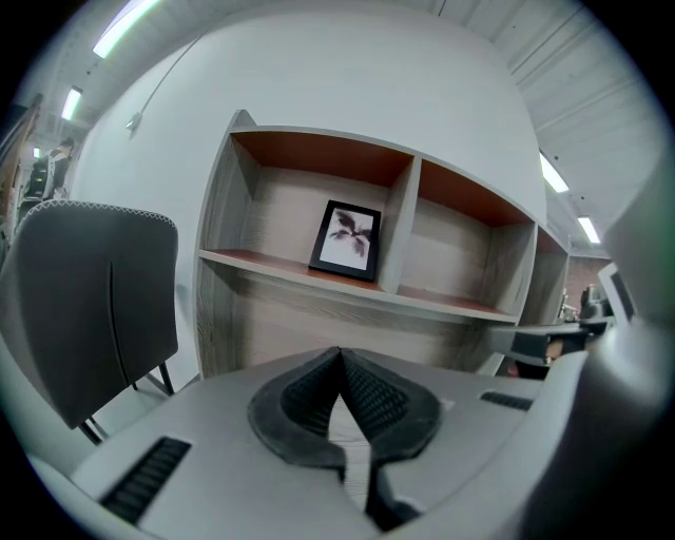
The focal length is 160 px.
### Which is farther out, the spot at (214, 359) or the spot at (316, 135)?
the spot at (214, 359)

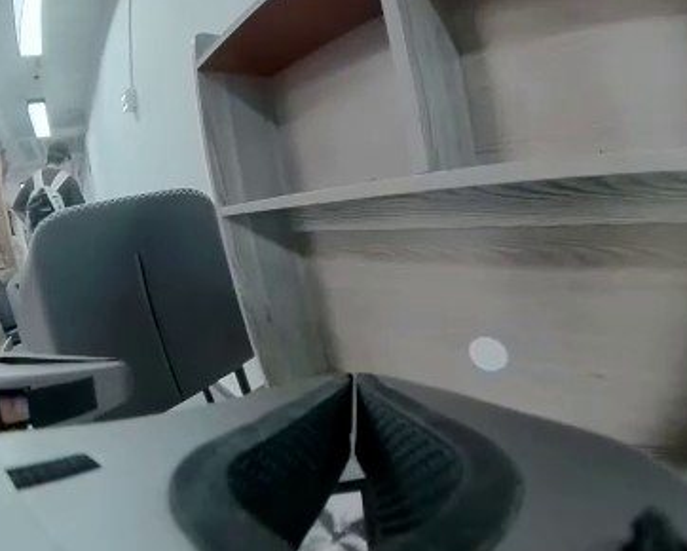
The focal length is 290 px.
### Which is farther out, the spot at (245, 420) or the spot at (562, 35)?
the spot at (562, 35)

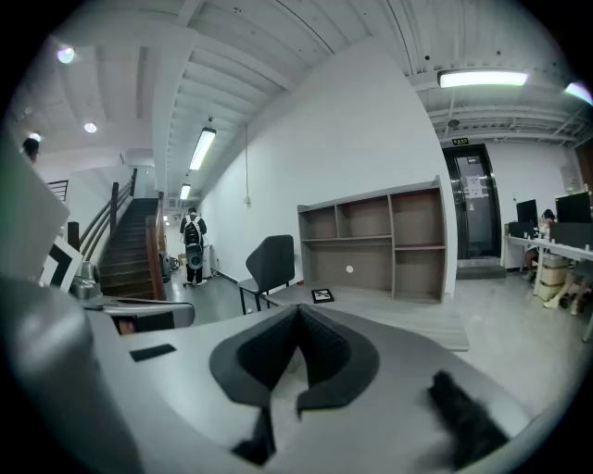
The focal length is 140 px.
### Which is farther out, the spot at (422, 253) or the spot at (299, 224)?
the spot at (299, 224)

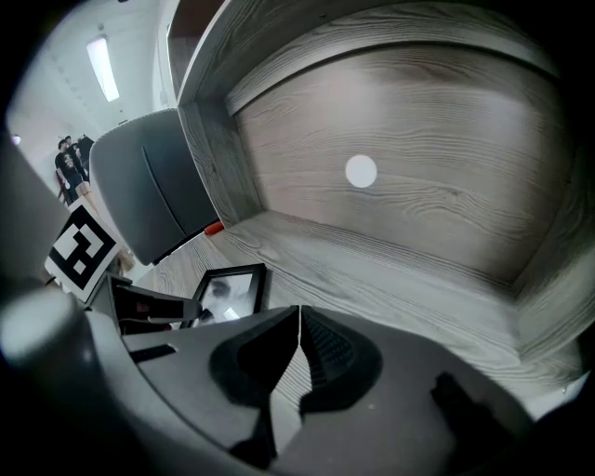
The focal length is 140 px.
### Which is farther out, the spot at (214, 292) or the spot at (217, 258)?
the spot at (217, 258)

